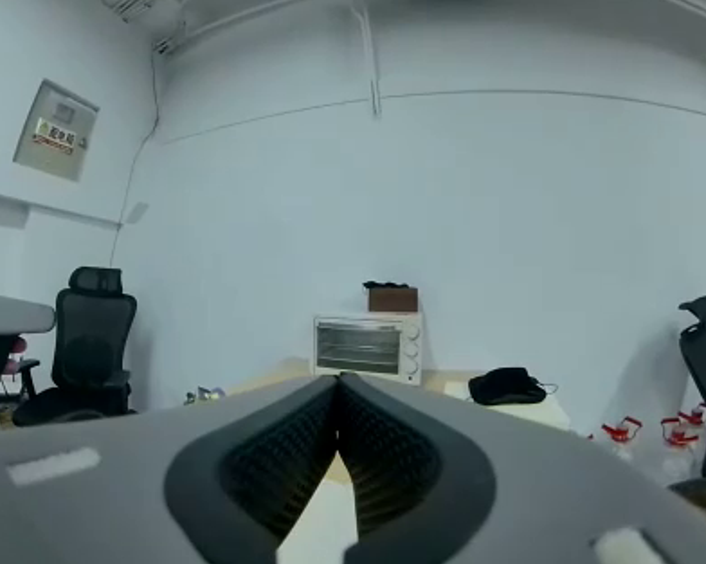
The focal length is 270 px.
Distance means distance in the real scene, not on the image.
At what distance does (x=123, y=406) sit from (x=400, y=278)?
149.1cm

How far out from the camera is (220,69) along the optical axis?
1490 millimetres

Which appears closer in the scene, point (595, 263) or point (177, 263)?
point (595, 263)

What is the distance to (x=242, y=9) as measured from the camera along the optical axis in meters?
1.389

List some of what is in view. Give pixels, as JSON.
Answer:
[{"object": "page", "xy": [314, 532]}]

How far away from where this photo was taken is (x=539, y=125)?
107.1 cm

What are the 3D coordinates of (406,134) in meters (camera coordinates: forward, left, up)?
(1.219, -0.271, 0.726)

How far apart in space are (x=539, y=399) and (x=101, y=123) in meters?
2.616

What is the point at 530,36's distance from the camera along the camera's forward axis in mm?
1053

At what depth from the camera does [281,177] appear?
1359mm

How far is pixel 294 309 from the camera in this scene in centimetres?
132.8

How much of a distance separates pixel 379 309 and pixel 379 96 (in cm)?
110.3

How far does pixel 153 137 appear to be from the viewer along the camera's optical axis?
5.188 feet

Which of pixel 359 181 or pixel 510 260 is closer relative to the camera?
pixel 510 260

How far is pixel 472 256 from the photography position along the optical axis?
115.2 cm

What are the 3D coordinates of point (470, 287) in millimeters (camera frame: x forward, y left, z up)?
(1154, -517, -31)

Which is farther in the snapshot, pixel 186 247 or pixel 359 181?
pixel 186 247

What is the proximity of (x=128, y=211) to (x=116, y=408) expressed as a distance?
4.147 feet
